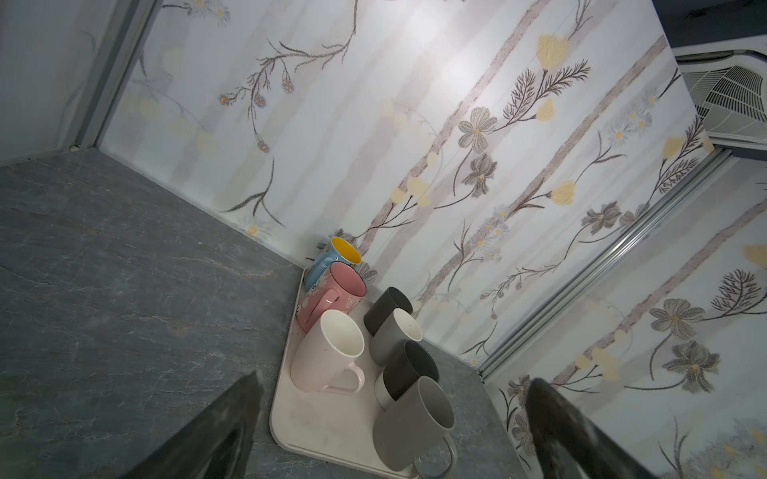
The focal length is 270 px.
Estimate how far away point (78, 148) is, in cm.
48.2
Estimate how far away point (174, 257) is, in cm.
42.6
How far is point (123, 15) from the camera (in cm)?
42.6
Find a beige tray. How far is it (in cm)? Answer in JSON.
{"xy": [320, 424], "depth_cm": 38.9}
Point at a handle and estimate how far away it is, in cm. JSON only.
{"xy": [352, 366], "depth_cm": 39.4}
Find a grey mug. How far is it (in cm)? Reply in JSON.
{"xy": [419, 421], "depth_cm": 39.1}
